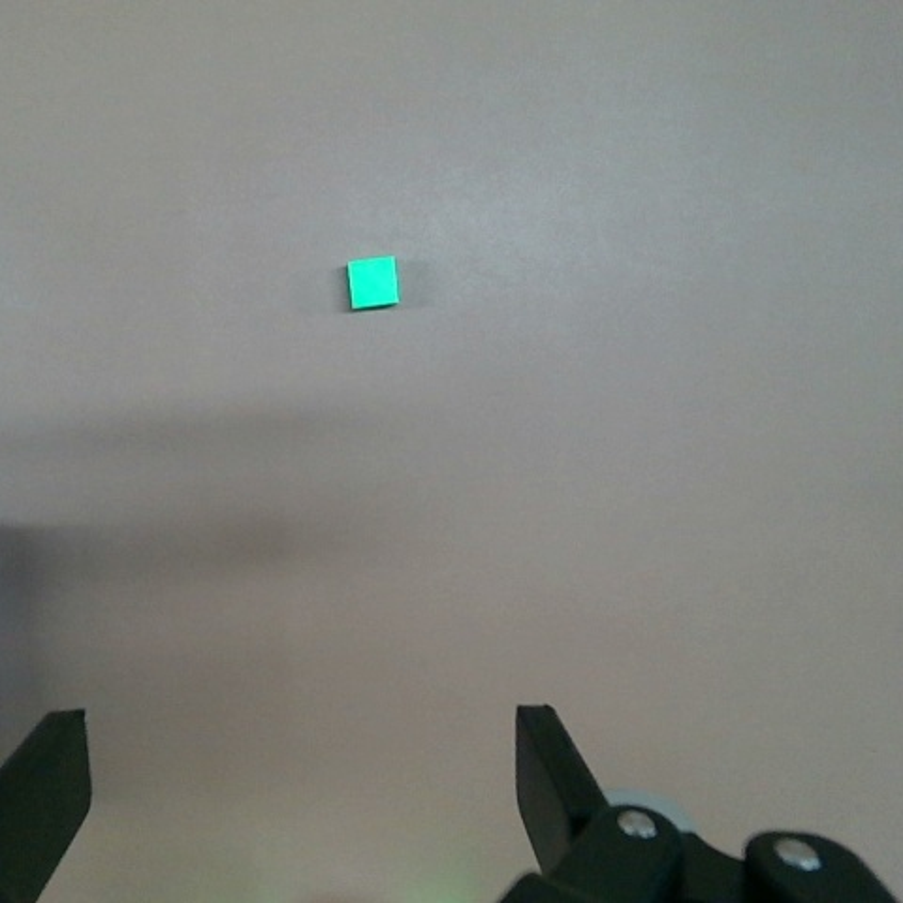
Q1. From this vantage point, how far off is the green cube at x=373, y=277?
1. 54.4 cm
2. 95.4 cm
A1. 1

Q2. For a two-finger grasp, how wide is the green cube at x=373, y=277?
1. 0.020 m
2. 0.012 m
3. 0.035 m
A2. 3

